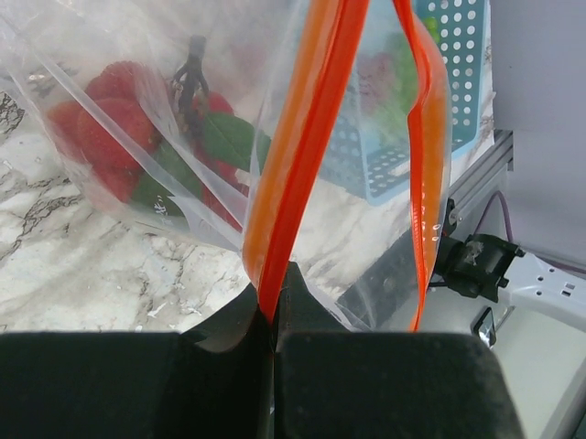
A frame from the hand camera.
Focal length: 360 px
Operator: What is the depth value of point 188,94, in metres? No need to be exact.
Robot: 0.29 m
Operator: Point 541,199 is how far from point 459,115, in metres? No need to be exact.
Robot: 0.41 m
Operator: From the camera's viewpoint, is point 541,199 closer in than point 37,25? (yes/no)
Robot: no
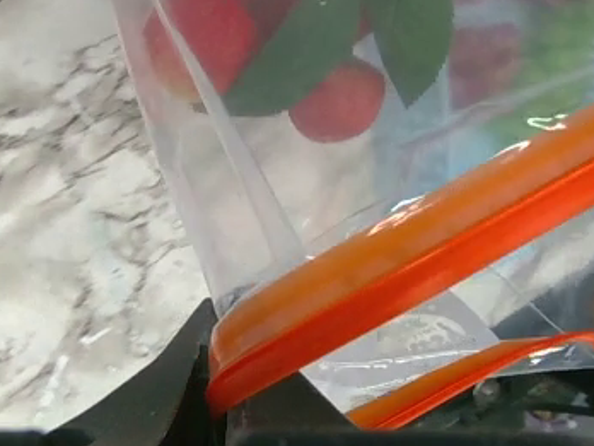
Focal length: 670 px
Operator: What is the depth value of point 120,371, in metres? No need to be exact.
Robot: 0.41 m
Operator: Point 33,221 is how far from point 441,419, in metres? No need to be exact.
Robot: 0.39 m
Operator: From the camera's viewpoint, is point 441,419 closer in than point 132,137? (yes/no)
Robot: no
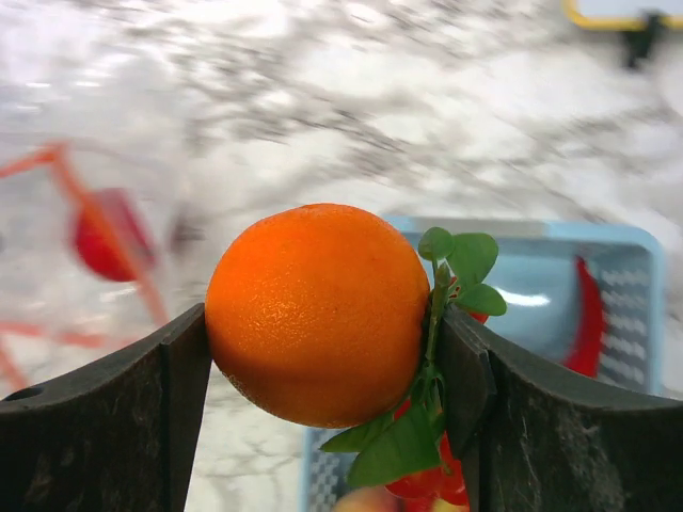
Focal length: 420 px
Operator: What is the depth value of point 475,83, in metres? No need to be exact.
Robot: 0.35 m
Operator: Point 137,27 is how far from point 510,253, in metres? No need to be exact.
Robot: 0.44 m
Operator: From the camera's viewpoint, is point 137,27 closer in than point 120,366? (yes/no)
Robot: no
